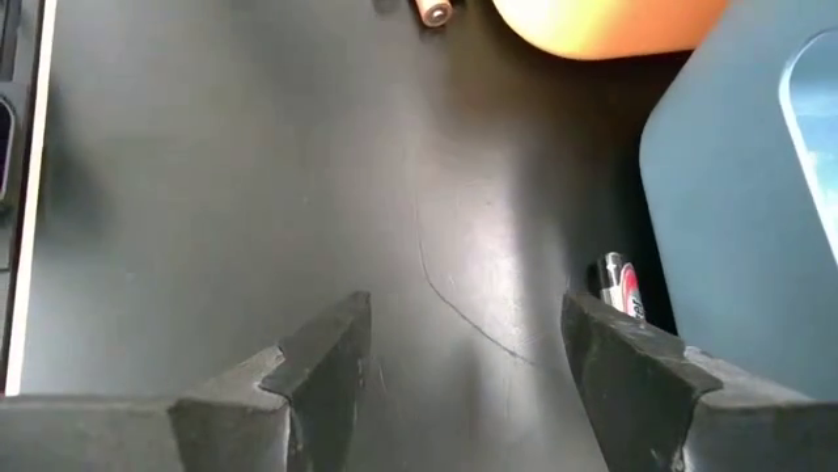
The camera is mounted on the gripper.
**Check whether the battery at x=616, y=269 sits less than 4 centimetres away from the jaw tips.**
no

